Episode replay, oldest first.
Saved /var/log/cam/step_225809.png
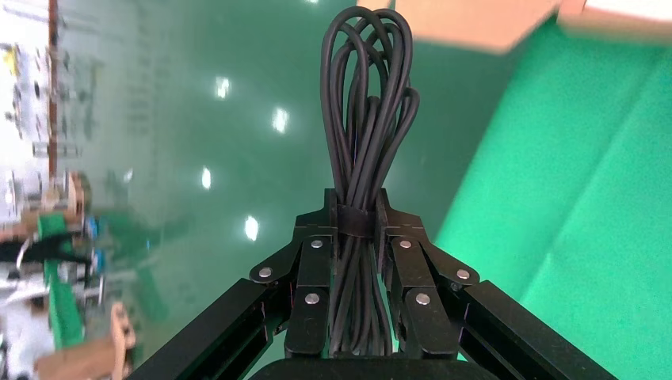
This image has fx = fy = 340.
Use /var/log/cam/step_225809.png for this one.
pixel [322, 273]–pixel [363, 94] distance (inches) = 3
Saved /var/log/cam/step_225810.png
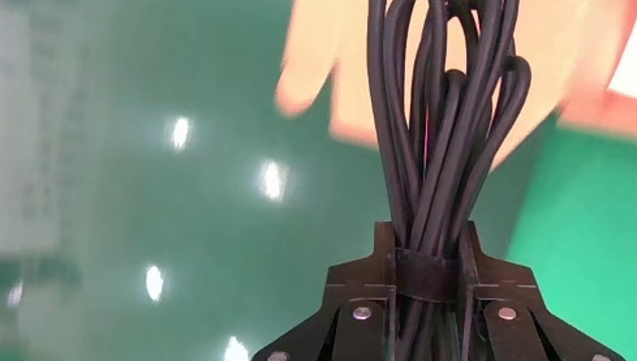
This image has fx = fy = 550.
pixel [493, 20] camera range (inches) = 6
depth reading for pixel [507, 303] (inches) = 5
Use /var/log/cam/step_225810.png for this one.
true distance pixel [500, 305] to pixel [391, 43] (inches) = 3
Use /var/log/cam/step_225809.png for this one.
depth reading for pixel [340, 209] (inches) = 6
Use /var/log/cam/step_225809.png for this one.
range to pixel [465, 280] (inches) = 4
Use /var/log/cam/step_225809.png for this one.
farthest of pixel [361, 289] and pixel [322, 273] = pixel [361, 289]
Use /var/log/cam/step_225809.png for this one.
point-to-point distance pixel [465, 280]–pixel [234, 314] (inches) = 3
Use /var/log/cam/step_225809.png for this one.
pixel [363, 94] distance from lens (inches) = 6
